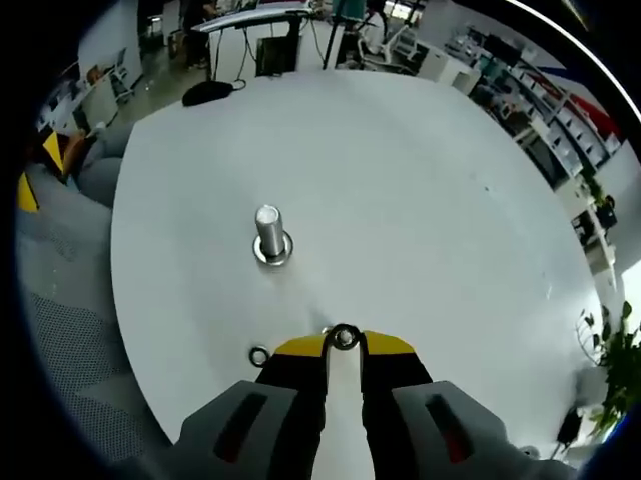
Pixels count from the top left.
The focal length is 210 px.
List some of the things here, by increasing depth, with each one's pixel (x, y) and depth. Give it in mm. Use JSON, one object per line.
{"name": "silver metal bolt", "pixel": [345, 337], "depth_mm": 127}
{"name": "silver metal bolt", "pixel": [272, 245], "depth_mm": 163}

